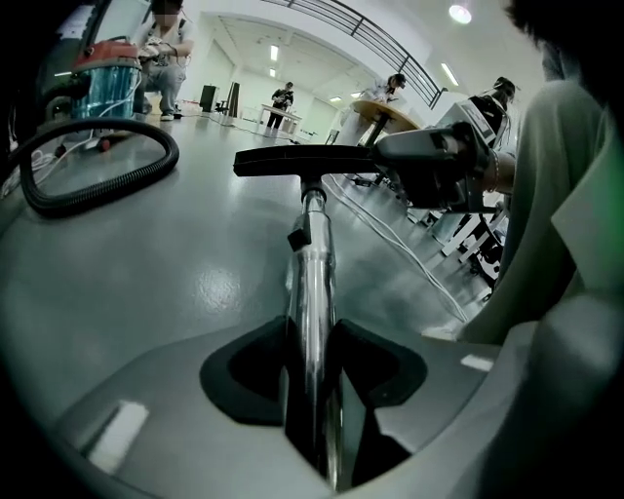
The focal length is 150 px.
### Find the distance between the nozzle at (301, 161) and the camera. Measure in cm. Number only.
16.3

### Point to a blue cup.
No blue cup in this image

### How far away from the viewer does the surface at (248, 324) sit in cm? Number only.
14.1

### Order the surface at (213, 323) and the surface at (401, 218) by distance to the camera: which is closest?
surface at (213, 323)

